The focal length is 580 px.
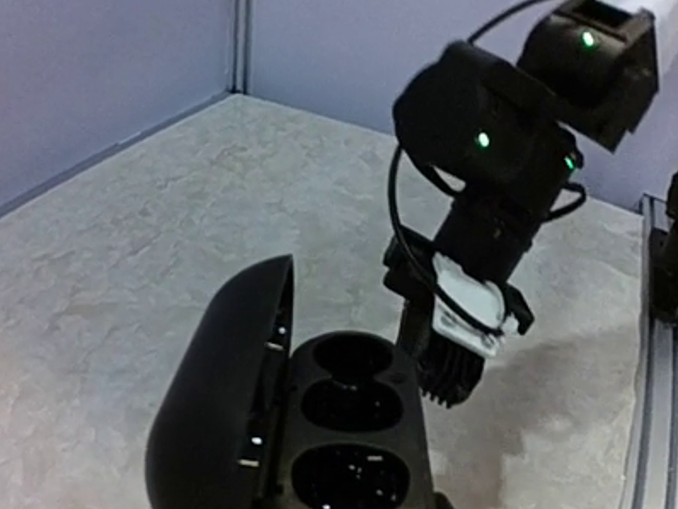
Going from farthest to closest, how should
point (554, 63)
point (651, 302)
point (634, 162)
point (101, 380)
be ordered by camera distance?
point (634, 162), point (651, 302), point (101, 380), point (554, 63)

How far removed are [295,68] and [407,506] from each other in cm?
98.1

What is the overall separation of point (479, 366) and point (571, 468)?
0.21 meters

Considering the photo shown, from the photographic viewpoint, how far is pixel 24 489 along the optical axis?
352 millimetres

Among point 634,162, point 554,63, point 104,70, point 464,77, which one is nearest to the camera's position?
point 464,77

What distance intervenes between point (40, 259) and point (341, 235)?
33.4cm

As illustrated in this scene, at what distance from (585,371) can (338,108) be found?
644 mm

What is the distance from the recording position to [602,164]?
824 mm

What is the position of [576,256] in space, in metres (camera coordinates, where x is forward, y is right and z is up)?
(0.663, 0.287, -0.004)

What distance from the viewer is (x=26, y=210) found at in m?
0.63

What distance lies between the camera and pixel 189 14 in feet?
2.79

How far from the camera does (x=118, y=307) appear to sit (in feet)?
1.70

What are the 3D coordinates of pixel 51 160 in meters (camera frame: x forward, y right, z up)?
(0.706, -0.385, 0.122)

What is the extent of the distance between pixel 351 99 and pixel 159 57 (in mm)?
329

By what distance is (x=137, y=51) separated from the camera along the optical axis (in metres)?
0.78

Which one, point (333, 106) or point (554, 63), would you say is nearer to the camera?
point (554, 63)

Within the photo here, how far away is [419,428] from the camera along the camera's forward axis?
0.09 m

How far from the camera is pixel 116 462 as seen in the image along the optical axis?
0.39 metres

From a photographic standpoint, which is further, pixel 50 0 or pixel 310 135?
pixel 310 135

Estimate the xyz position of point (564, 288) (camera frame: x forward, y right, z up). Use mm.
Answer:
(607, 248, -39)

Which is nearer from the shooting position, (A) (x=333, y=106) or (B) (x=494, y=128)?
(B) (x=494, y=128)

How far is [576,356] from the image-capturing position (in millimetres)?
521

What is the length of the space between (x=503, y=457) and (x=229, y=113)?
693 millimetres
